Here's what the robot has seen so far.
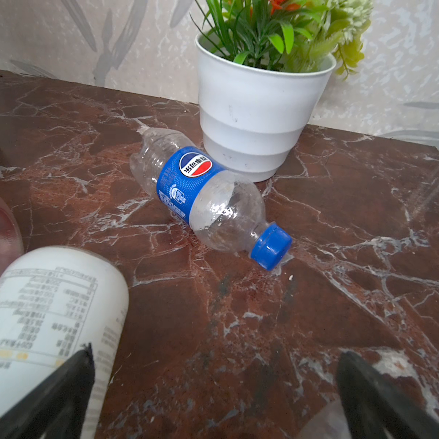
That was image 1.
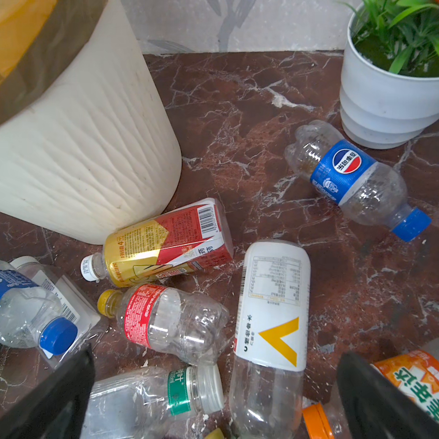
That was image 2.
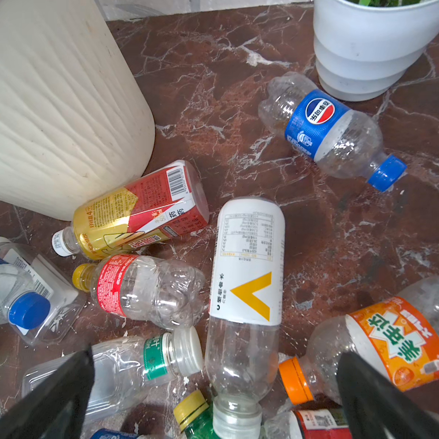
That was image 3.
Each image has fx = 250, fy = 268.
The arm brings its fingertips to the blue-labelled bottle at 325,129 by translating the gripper 11.4 cm right, 5.4 cm up and 18.9 cm forward.
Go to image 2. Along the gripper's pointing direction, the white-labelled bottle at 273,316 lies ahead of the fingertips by 9.4 cm.
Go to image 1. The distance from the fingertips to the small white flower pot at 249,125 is 18.4 cm.
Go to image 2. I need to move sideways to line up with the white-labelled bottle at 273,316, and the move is 5.5 cm right.
